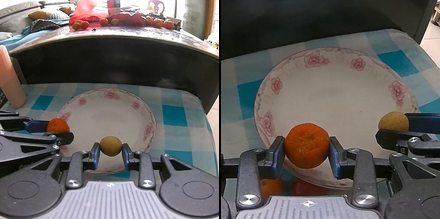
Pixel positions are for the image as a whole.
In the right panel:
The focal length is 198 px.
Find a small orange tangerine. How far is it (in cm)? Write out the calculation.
Location: (306, 145)
Endpoints: (306, 123), (306, 169)
Span in the image = 169 − 123 = 46 px
Real span ≈ 3.3 cm
Distance from the camera = focal length × real span / span in the image = 198 × 3.3 / 46 = 14.2 cm
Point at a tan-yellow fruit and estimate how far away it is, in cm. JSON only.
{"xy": [393, 120], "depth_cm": 15.9}
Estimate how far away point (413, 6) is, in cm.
31.8
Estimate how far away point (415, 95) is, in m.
0.26
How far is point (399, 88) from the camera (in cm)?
22.7
